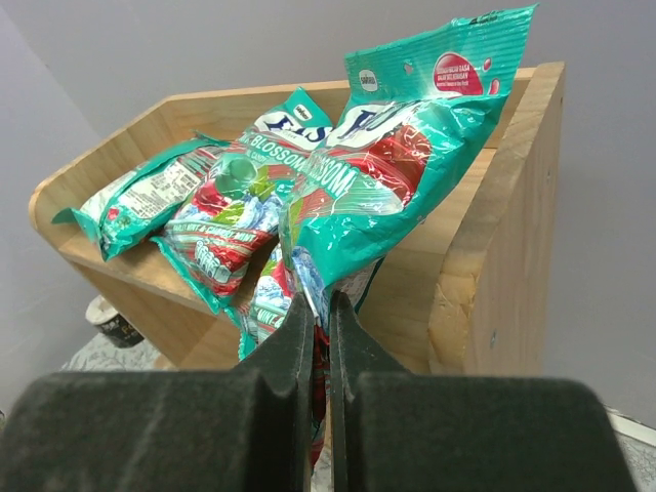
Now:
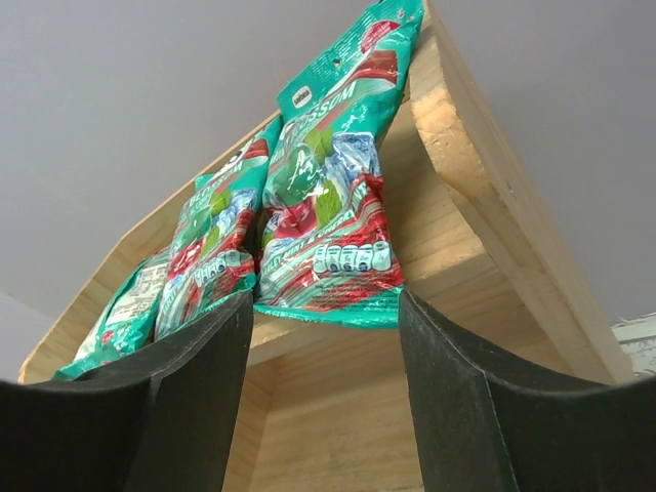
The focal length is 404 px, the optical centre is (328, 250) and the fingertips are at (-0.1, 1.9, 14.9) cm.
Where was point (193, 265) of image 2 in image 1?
[208, 218]
